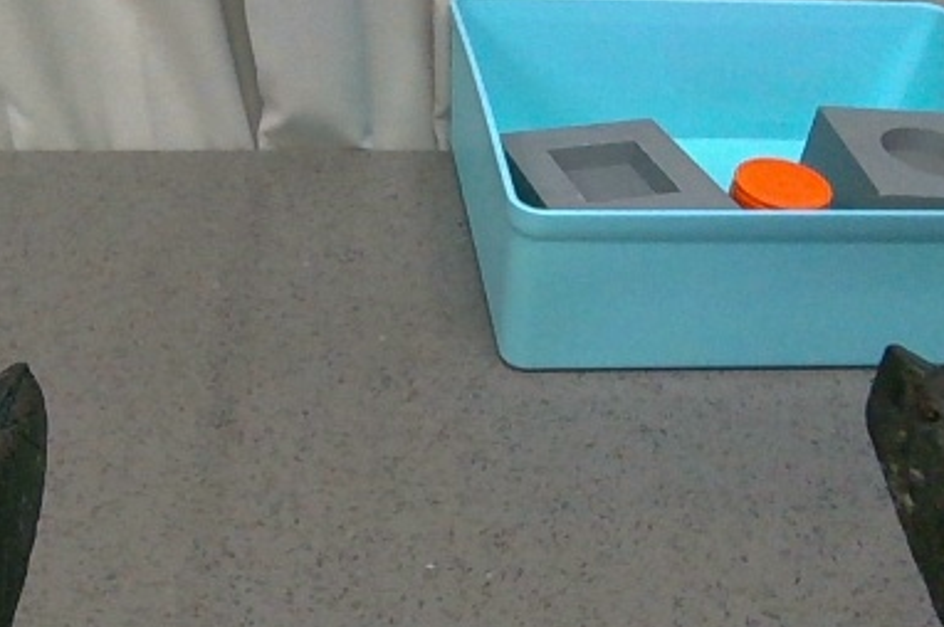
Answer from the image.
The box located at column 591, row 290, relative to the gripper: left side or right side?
right
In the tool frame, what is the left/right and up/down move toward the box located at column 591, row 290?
3.9 inches right, 7.5 inches down
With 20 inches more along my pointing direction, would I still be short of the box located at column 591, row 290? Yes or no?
no
